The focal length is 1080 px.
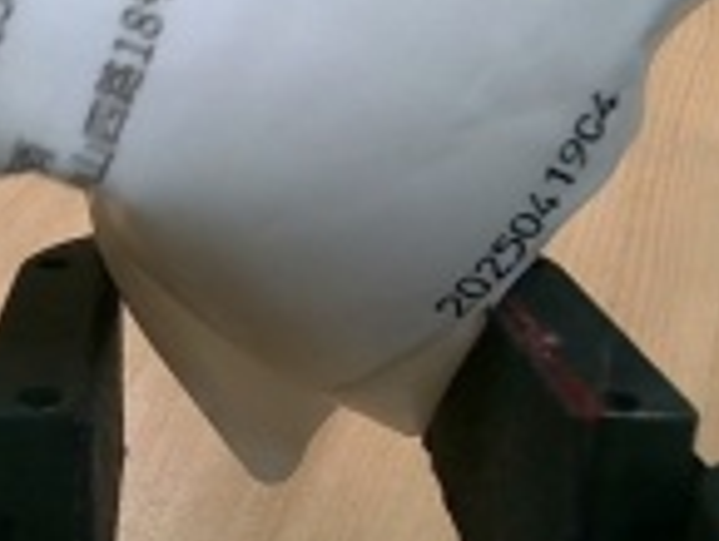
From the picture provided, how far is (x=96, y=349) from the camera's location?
0.081m

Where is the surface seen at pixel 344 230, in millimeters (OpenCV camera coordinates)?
(-1, -2, 68)

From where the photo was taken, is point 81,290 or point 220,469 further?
point 220,469

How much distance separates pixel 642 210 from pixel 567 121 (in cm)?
19.3

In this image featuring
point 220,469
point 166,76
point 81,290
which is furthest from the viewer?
point 220,469

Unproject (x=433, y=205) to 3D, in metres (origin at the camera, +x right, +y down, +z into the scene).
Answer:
(0.004, -0.004, 0.069)

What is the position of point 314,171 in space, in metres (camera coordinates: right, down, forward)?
(-0.003, -0.006, 0.064)

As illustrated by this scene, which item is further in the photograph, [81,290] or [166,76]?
[81,290]

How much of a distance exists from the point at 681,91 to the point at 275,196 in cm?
25.2

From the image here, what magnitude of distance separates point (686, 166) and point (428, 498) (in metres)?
0.126

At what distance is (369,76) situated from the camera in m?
0.062

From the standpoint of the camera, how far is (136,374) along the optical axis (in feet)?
0.635

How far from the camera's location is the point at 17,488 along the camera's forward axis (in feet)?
0.230

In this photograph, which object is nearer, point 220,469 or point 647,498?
point 647,498

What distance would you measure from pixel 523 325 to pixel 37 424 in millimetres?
38

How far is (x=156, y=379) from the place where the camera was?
0.194 meters

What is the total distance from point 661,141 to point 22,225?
6.13 inches

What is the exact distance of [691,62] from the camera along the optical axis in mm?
309

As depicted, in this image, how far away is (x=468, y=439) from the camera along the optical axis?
9.2cm

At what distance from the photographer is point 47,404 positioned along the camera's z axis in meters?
0.072

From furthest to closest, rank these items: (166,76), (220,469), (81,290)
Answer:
(220,469)
(81,290)
(166,76)

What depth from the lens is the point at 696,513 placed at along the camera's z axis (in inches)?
2.92
